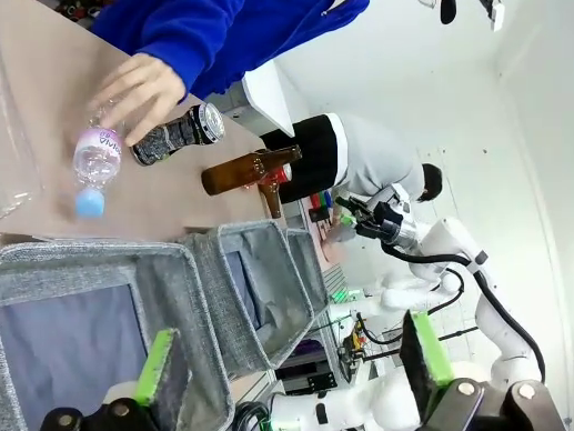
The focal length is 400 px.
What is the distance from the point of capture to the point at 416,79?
3261mm

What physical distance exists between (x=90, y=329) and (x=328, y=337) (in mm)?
1733

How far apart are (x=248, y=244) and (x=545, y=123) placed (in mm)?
2809

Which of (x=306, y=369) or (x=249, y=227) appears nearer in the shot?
(x=249, y=227)

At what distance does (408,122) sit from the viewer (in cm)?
328.0

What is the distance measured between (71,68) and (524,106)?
10.792 feet

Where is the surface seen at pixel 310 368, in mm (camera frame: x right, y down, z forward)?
(142, 910, 2287)

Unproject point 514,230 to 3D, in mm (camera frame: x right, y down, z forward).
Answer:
(1838, 113, 2900)

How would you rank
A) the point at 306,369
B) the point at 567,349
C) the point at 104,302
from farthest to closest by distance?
the point at 567,349, the point at 306,369, the point at 104,302

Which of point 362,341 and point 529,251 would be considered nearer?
point 362,341

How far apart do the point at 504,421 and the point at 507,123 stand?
3521 millimetres

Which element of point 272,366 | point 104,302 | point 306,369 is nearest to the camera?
point 104,302

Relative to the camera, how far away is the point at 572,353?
101.60 inches

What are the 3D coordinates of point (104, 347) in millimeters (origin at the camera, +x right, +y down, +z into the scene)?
(-194, 140, 384)

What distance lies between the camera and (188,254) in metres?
0.463

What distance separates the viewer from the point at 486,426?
85 mm

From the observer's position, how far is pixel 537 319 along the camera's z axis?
2763 millimetres

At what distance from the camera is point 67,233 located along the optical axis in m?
0.382

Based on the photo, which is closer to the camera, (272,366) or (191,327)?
(191,327)

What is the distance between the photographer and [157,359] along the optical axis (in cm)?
11.4

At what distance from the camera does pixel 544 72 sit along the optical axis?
242.5 cm

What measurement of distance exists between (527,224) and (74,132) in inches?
129.39

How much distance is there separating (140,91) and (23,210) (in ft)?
0.599
